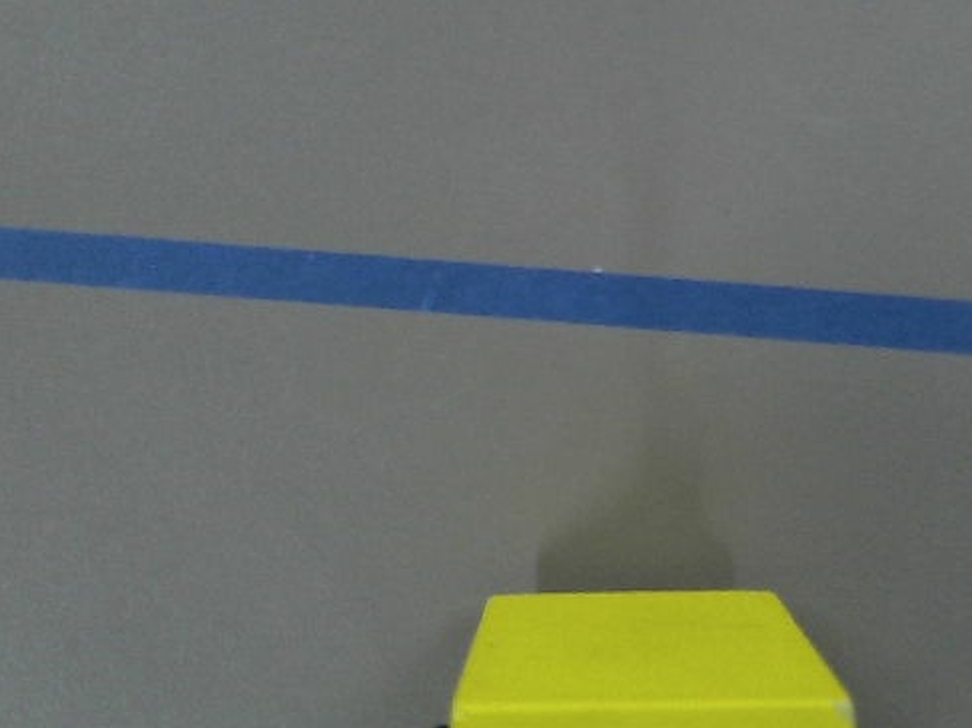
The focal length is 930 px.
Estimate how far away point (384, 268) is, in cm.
19.7
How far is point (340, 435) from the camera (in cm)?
19.6
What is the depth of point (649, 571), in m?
0.193
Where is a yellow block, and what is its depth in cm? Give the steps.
Position in the image: (615, 665)
Opposite edges: (466, 667), (827, 667)
Size in pixels = 827 - 466 = 361 px
Physical size ≈ 5.4 cm
Distance from the camera = focal length × physical size / size in pixels = 930 × 5.4 / 361 = 13.9 cm
